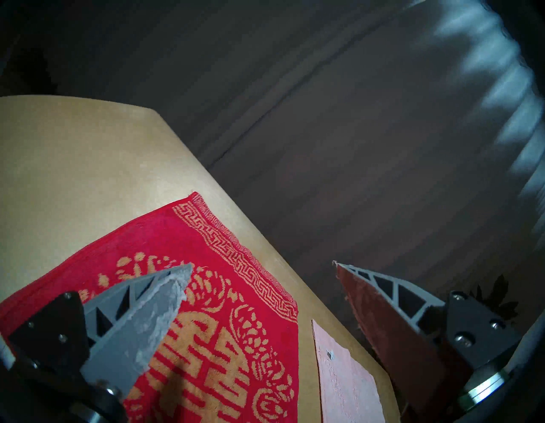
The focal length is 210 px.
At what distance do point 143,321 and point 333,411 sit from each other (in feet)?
1.35

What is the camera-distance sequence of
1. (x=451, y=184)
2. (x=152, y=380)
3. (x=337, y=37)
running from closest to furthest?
(x=152, y=380) < (x=337, y=37) < (x=451, y=184)

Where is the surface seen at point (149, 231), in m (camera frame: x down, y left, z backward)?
(0.025, 0.147, -0.243)

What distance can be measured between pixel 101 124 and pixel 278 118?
0.81m

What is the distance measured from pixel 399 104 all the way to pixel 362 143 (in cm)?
25.5

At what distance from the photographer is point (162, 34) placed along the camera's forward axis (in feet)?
2.88

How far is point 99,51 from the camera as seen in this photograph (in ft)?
2.99

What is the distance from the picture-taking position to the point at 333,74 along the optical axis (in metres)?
0.89

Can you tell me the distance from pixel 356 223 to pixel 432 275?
58.2 centimetres

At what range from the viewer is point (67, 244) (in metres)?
0.16

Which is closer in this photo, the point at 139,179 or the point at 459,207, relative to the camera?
the point at 139,179

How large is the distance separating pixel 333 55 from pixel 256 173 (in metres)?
0.67

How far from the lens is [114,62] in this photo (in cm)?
92.9

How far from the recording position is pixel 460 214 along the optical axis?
0.97 m

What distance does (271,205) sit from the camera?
1095 millimetres

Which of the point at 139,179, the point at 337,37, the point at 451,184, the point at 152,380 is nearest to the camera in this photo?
the point at 152,380

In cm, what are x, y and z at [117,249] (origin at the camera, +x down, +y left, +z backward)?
(3.9, 15.4, -19.3)

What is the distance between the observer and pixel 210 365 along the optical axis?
194 mm

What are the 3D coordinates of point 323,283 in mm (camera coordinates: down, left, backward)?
(420, -315, -1176)

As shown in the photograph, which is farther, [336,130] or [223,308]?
[336,130]

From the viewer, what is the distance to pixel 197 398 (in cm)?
15.9

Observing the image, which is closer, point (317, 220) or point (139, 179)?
point (139, 179)

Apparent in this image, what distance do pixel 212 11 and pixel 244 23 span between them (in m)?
0.18
